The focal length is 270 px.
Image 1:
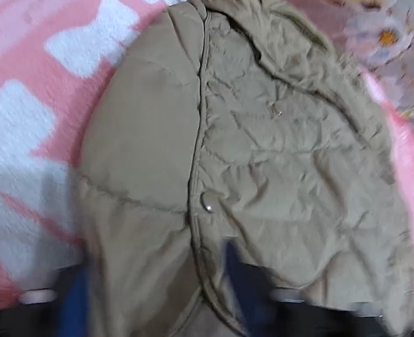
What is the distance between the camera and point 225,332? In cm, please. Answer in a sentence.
That's 12.2 centimeters.
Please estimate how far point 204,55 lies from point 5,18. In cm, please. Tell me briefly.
About 16.7 centimeters.
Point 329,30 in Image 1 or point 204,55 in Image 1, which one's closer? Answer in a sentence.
Point 204,55 in Image 1 is closest.
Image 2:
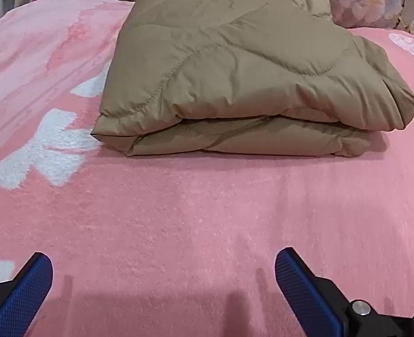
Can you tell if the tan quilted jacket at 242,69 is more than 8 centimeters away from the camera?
Yes
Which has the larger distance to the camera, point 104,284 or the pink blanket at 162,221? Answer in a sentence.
The pink blanket at 162,221, it's more distant.
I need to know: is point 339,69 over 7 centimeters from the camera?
Yes
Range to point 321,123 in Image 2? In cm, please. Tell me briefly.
19.5 centimeters from the camera.
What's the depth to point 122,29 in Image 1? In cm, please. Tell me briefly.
20.2 centimeters.
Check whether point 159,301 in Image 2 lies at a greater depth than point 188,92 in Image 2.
No
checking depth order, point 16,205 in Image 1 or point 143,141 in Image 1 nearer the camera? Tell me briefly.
Going with point 16,205 in Image 1.
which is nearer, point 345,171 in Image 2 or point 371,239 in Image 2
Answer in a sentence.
The nearer one is point 371,239 in Image 2.
